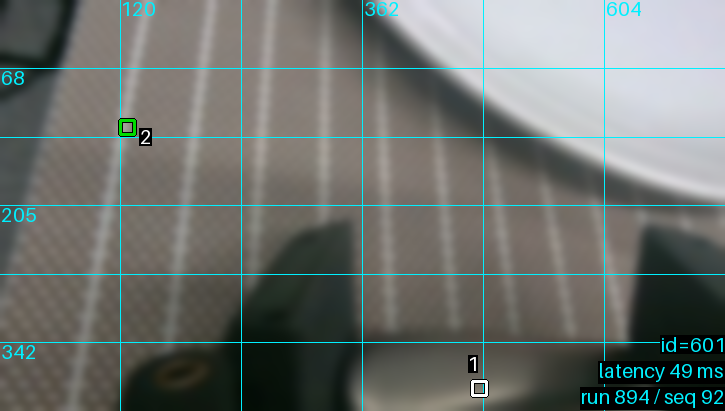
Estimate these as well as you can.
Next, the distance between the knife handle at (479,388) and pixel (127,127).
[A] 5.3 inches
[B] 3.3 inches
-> B
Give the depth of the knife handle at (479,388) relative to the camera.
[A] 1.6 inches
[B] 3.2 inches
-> B
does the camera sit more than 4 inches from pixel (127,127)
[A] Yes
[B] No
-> A
